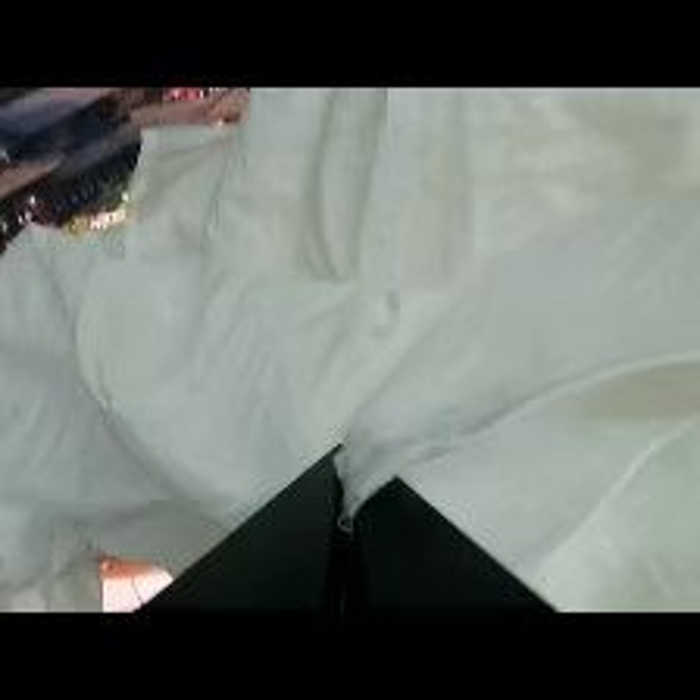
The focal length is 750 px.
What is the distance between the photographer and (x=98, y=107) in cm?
32.9

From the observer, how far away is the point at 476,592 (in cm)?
11.0

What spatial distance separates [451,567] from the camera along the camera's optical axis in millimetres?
117

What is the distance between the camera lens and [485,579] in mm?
112

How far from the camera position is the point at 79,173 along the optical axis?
0.332 m

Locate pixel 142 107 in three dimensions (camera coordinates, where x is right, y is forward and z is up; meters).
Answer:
(-0.082, 0.333, 0.113)

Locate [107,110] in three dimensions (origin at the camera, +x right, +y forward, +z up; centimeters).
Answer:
(-9.6, 33.0, 11.1)

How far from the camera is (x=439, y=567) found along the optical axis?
0.117 m

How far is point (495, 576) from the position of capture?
11.6cm

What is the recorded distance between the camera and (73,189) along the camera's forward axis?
332 mm

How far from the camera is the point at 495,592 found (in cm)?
10.9
